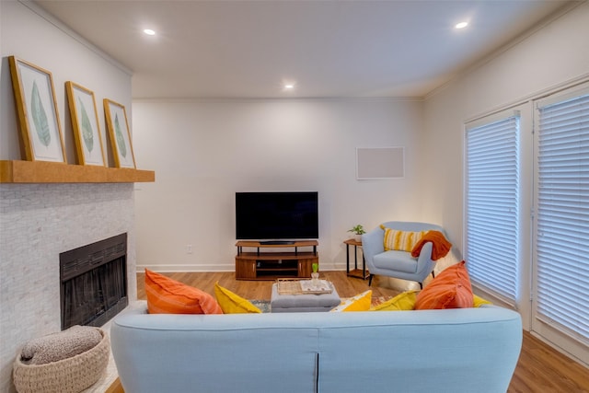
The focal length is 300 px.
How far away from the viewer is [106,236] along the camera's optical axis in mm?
2949

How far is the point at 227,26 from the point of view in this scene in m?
2.54

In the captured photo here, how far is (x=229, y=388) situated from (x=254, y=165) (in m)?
3.69

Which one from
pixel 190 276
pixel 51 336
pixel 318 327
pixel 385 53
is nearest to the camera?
pixel 318 327

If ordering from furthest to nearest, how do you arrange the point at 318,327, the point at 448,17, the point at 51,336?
the point at 448,17, the point at 51,336, the point at 318,327

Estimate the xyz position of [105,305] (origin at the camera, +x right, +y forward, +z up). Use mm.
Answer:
(-1854, 2979, -1065)

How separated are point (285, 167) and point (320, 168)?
554mm

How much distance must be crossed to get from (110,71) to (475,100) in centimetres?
401

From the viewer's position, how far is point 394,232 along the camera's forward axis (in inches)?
166

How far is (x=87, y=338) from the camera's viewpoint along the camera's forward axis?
2.06 meters

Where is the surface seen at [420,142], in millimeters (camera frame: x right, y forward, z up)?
(2009, 4859, 868)

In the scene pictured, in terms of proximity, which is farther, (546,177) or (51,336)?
(546,177)

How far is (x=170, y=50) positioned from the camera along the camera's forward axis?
300 centimetres

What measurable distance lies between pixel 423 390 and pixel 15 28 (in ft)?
10.8

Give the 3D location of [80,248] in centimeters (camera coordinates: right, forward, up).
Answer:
(-181, 257, -44)

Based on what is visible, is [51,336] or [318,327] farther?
[51,336]

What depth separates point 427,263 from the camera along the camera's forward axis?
11.8ft

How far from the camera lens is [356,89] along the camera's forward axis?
4340 mm

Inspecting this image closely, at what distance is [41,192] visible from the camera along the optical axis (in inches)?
85.7

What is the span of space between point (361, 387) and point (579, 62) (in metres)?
2.73

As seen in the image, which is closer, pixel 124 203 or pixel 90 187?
pixel 90 187

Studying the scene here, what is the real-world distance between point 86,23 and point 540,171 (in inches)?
158

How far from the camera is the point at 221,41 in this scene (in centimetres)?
282
